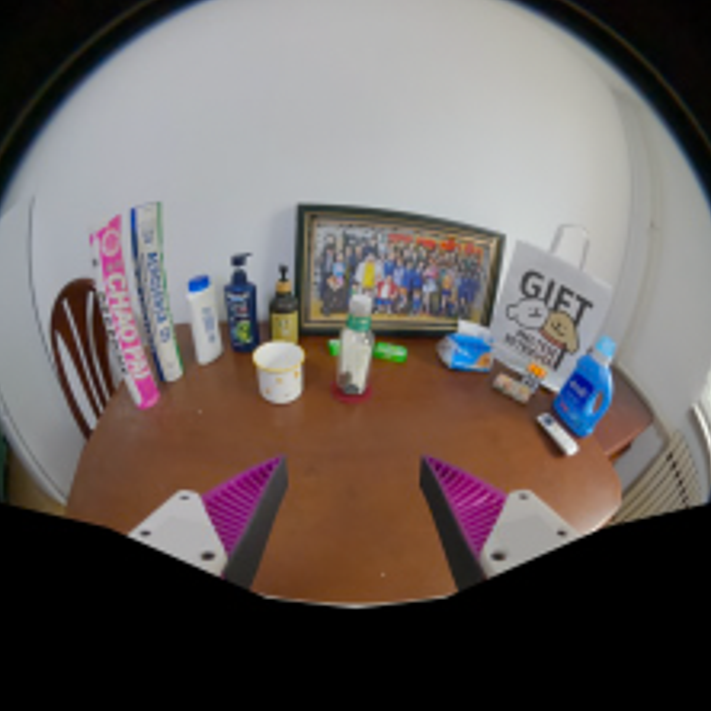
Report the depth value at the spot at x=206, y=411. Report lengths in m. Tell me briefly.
About 0.477 metres from the camera.

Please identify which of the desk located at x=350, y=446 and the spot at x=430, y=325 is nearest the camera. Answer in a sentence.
The desk located at x=350, y=446 is closer.

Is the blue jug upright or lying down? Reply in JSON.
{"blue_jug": "upright"}

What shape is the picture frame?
The picture frame is rectangular.

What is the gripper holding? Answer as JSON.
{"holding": null}

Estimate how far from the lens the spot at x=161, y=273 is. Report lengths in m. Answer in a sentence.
That's 0.414 metres.

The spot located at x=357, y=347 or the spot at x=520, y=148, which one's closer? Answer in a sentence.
The spot located at x=357, y=347 sits closer.

